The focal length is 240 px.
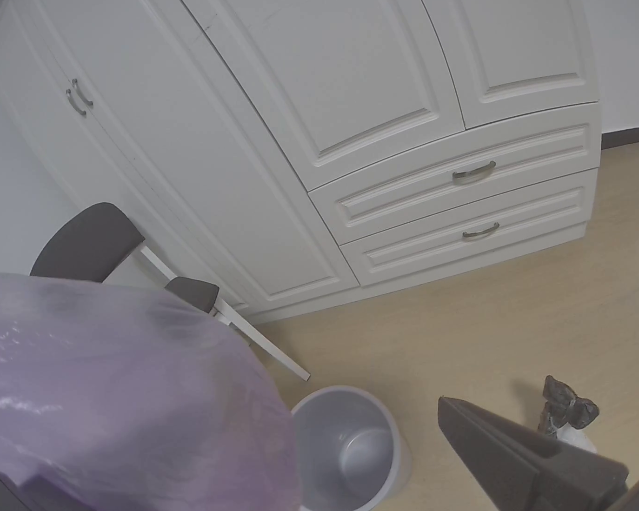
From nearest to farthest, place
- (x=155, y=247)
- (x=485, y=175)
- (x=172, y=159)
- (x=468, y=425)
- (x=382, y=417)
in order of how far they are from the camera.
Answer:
(x=468, y=425), (x=382, y=417), (x=485, y=175), (x=172, y=159), (x=155, y=247)

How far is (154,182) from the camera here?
61.0 centimetres

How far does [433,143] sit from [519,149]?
21.8 centimetres

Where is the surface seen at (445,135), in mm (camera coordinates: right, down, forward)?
(273, -268, 470)

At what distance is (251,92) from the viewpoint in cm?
45.9

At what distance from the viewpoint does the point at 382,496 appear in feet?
0.739

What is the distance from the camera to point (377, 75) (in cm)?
41.8

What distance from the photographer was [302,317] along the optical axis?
0.943 meters

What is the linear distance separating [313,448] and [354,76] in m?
0.765

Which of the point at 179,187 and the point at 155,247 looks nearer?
the point at 179,187

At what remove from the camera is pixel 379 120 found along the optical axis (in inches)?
18.72

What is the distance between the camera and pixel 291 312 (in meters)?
0.943

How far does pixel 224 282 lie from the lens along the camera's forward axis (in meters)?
0.859

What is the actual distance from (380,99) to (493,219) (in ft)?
1.409

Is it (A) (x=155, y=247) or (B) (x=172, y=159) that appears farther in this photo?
(A) (x=155, y=247)

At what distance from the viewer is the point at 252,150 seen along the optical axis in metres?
0.544

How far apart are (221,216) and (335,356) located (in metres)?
0.553

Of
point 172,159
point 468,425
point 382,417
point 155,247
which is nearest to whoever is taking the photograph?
point 468,425

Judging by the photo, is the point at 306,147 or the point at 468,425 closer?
the point at 468,425

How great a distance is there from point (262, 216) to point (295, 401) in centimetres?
56.7

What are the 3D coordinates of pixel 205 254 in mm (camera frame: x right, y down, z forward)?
(-387, -10, 777)

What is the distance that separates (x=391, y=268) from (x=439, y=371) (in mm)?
331

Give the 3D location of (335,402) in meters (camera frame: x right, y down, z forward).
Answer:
(0.031, 0.285, 0.416)
